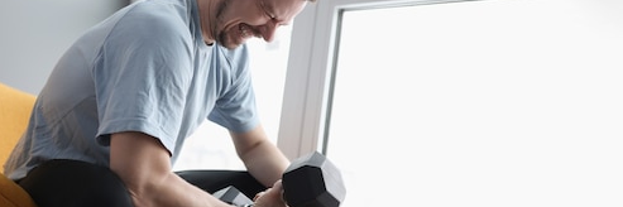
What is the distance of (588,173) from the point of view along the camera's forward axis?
1.38 meters

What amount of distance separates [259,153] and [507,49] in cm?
61

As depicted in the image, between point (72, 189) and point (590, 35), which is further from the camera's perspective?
point (590, 35)

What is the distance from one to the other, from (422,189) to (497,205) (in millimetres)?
194

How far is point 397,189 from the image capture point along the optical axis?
1.66 meters

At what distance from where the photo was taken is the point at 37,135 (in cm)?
116

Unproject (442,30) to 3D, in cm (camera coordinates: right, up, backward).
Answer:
(33, 18, -166)

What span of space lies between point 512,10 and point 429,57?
232 millimetres

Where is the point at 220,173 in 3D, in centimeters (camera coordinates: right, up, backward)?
(-20, -15, -145)

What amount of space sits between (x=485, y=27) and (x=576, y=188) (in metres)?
0.43

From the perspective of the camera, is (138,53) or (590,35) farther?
(590,35)

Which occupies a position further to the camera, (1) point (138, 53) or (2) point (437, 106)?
(2) point (437, 106)

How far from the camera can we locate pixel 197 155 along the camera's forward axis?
2.11 meters

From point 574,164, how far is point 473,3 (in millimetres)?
465

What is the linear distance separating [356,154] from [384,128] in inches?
4.2

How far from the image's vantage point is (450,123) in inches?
62.7

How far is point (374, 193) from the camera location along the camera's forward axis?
1695 millimetres

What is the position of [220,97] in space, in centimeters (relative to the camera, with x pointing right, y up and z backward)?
(-20, 1, -146)

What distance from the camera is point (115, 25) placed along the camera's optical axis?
43.1 inches

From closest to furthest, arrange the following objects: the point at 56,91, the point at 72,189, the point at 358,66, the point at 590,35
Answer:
the point at 72,189
the point at 56,91
the point at 590,35
the point at 358,66

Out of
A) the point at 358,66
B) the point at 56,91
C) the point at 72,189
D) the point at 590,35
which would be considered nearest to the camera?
the point at 72,189

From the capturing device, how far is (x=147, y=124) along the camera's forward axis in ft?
3.21

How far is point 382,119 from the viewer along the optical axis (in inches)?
67.9
